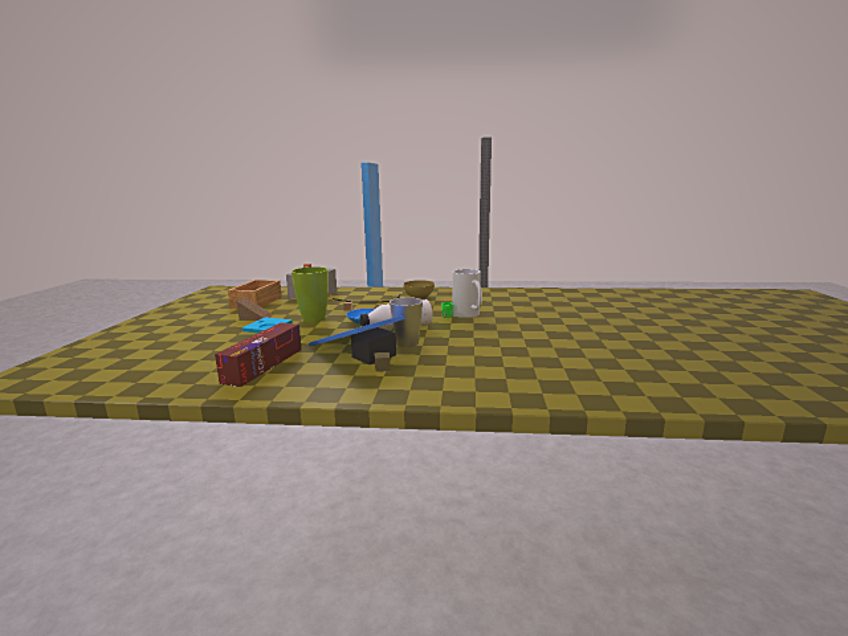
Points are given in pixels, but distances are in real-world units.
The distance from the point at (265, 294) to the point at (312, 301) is 0.255 m.
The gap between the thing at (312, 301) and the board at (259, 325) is 0.025 m.
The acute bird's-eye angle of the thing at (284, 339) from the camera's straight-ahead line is 18 deg.
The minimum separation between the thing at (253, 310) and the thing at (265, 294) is 0.051 m.
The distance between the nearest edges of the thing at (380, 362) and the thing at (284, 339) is 0.177 m.
